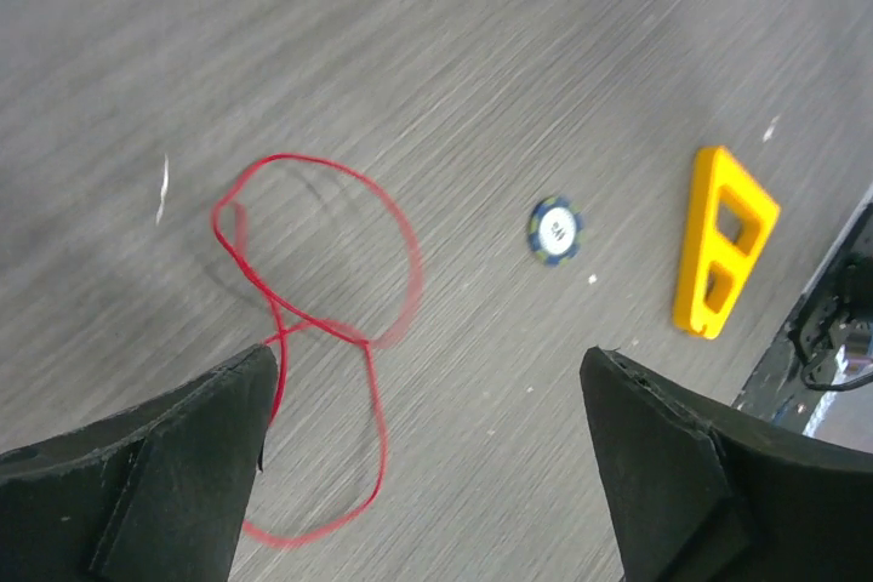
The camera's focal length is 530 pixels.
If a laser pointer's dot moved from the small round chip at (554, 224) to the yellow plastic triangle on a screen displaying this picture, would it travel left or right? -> right
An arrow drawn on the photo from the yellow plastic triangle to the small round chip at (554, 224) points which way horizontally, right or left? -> left
